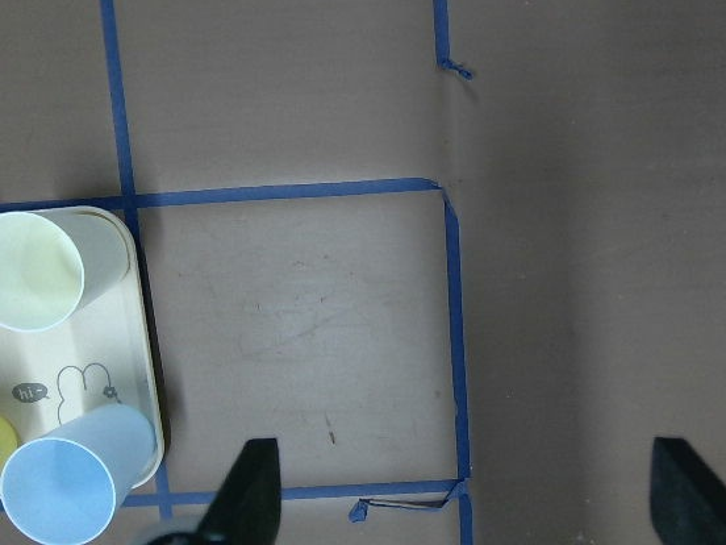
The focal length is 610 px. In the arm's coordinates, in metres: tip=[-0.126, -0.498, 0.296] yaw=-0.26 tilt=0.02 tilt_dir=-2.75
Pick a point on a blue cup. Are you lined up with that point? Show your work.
Blue cup: pixel (66, 482)
Where the gripper would land: (446, 261)
Offset right in the image ≈ -0.277 m
Offset up in the image ≈ -0.151 m
Image right, in the arm's axes = (cos(yaw), sin(yaw)) = (cos(-0.26), sin(-0.26)) = (0.966, -0.257)
Image up, in the arm's axes = (-sin(yaw), cos(yaw)) = (0.257, 0.966)
Move = offset right * image right + offset up * image up = -0.277 * (0.966, -0.257) + (-0.151) * (0.257, 0.966) = (-0.306, -0.075) m
Goal = tip + move = (-0.126, -0.498) + (-0.306, -0.075) = (-0.432, -0.573) m
Length of the move = sqrt((-0.306)^2 + (-0.075)^2) = 0.315 m
Lined up (within 0.02 m)? 0.315 >= 0.02, so no
